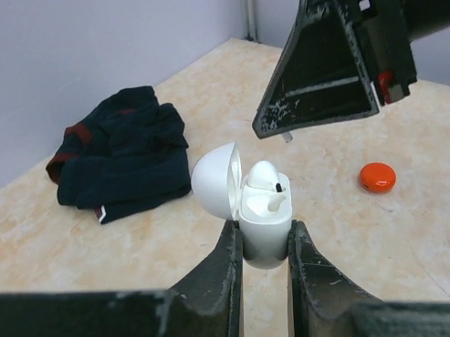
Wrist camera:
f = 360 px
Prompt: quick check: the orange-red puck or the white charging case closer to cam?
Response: The white charging case.

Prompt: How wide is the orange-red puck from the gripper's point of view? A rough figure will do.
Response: 48 mm.

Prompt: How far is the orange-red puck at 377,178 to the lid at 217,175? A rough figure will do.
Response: 390 mm.

